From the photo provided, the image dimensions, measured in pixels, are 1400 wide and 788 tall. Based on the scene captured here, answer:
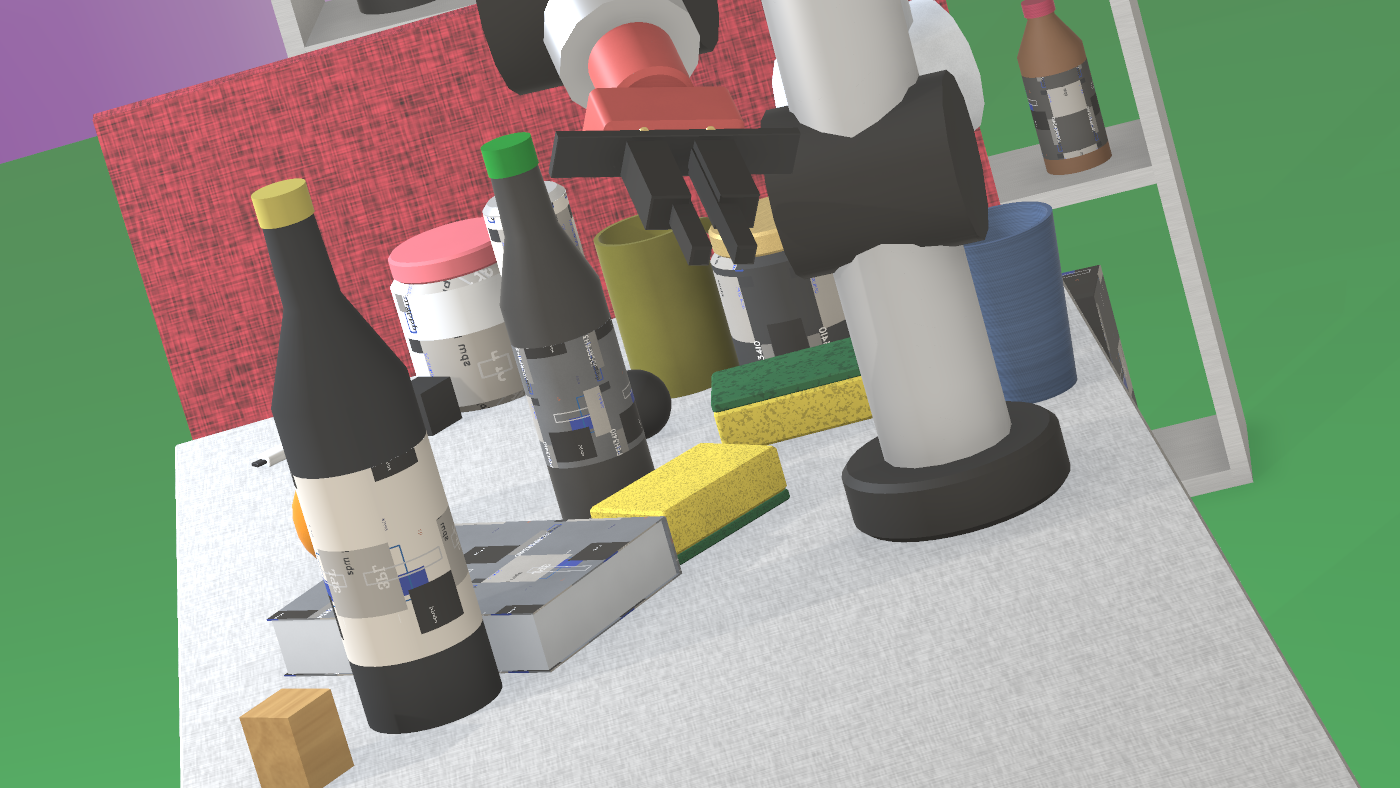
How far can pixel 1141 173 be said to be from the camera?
5.39 m

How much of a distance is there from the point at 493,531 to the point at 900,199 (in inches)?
13.07

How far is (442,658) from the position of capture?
3.15 meters

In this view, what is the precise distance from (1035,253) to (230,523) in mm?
559

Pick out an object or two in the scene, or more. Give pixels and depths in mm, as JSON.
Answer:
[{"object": "block", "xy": [297, 739], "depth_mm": 3104}, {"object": "cup", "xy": [1024, 301], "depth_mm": 3386}]

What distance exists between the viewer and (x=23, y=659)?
19.633ft

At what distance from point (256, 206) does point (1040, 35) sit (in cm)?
238.2

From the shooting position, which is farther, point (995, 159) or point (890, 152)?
point (995, 159)

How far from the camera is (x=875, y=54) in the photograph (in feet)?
10.43

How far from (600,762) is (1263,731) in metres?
0.39

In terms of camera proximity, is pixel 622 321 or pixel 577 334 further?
pixel 622 321

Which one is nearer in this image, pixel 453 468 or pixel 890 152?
pixel 890 152

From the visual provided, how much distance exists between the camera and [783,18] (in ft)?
10.45

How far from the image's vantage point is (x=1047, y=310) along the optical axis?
3.40 m

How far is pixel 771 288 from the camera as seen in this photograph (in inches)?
139.80

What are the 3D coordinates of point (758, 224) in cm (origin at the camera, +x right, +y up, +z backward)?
(3.5, 10.3, -356.3)

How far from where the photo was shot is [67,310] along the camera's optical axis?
7.27 m

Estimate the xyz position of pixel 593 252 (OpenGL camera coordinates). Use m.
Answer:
(-0.074, 0.099, -4.107)
